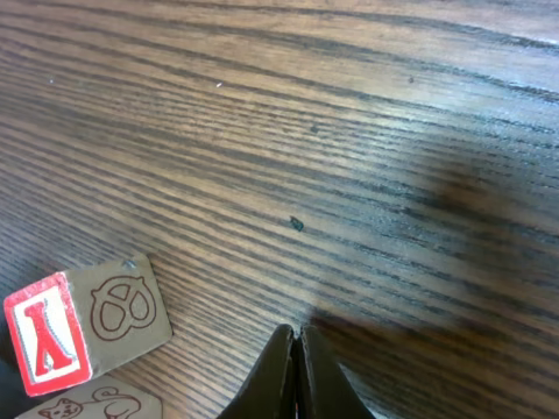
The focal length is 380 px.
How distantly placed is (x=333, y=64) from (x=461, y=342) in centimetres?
7.7

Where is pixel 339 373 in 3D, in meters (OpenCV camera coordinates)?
(0.011, 0.030, 0.068)

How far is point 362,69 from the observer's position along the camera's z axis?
0.10 meters

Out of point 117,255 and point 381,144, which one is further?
point 117,255

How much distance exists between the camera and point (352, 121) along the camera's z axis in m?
0.10

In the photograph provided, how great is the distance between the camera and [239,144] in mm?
112

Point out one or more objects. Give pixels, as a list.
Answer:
- cat-printed block (89, 406)

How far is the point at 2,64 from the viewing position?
16.1 cm

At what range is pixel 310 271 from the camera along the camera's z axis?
0.10 m

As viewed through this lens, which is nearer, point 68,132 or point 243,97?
point 243,97

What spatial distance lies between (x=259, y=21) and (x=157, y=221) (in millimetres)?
70

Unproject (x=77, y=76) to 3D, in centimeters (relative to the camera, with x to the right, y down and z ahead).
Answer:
(-7.5, -5.0, 14.2)

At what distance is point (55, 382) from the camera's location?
0.345ft

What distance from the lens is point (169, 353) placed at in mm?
127

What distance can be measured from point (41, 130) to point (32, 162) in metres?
0.01

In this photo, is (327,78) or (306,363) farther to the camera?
(327,78)

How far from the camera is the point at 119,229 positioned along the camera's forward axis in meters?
0.14
